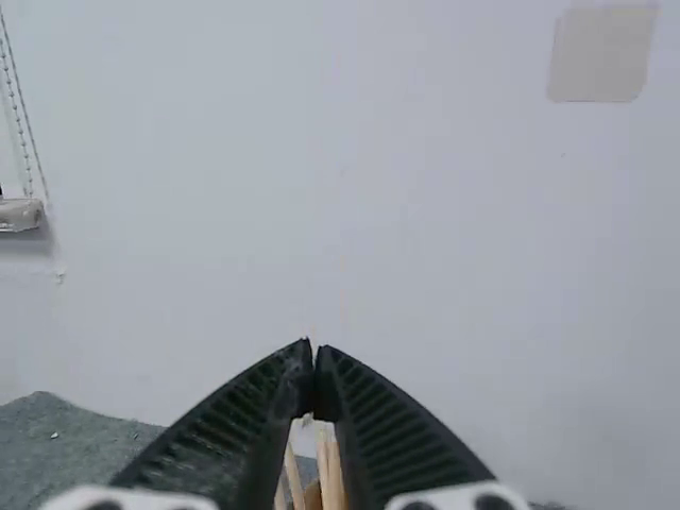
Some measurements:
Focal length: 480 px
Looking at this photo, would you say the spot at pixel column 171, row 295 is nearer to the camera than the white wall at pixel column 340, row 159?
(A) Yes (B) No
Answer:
(B) No
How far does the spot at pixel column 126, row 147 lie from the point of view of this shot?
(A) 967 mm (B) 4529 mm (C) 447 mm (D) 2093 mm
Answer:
(C) 447 mm
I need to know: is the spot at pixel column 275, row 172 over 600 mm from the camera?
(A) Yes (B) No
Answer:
(B) No
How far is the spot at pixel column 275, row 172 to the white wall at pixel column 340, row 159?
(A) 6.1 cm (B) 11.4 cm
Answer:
(A) 6.1 cm
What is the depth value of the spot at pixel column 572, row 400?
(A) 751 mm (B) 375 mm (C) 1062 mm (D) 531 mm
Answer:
(B) 375 mm
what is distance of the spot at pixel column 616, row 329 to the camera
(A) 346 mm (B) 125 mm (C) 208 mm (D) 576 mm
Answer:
(A) 346 mm
